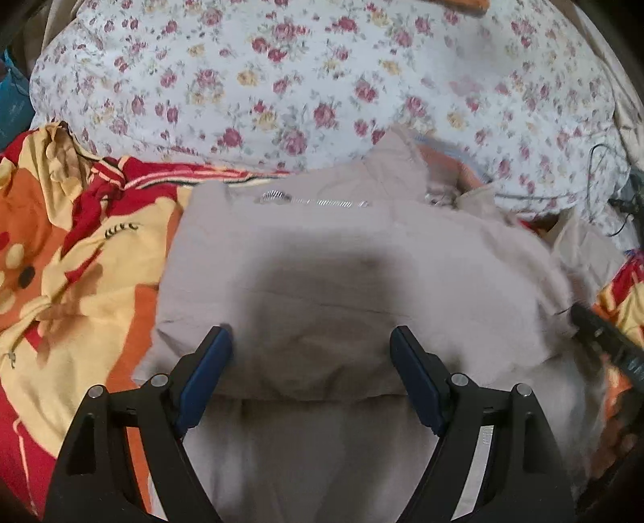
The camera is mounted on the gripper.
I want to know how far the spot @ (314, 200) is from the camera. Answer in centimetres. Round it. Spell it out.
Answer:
Twenty-one centimetres.
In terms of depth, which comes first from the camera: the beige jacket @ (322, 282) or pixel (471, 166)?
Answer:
The beige jacket @ (322, 282).
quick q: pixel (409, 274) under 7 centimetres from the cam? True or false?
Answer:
False.
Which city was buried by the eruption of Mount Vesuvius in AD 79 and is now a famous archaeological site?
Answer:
The Roman city of Pompeii was buried by that eruption.
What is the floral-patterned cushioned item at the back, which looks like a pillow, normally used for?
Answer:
A pillow is normally used to support the head while resting or sleeping.
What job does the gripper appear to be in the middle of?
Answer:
It seems to be folding or handling a piece of clothing laid out on a bed.
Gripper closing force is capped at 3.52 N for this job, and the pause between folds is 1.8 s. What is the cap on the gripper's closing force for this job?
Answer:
3.52 N
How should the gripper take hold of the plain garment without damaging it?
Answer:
Pinch the fabric gently, avoiding any metal parts.
